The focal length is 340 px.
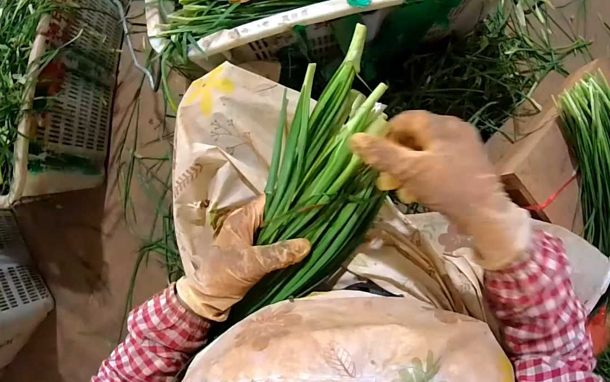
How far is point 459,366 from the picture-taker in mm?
203

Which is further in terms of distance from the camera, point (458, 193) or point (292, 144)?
point (292, 144)

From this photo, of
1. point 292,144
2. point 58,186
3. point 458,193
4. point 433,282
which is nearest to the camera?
point 458,193

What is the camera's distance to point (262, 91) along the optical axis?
396 mm

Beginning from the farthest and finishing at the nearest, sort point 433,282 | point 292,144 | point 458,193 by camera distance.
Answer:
point 433,282 > point 292,144 > point 458,193

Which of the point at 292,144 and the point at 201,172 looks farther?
the point at 201,172

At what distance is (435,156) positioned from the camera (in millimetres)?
224

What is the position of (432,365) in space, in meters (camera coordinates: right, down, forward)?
(0.081, 0.114, 0.188)

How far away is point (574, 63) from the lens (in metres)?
0.70

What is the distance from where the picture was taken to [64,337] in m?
0.88

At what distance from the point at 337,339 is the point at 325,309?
0.05 m

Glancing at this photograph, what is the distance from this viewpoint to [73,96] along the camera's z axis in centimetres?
64.9

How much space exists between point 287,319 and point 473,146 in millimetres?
192

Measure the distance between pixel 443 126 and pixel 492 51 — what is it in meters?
0.67

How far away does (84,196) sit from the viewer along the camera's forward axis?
0.82m

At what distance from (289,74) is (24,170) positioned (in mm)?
556

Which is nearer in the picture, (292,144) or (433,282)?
(292,144)

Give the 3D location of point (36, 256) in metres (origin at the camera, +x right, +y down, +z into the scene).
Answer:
(-0.904, 0.218, 0.852)

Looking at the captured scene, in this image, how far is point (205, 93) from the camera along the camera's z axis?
0.36m

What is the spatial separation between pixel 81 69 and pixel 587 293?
3.601 ft

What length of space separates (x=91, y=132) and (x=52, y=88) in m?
0.20

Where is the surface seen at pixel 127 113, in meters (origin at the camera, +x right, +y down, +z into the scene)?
(-0.495, -0.212, 0.830)

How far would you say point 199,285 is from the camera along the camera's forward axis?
29.5 centimetres
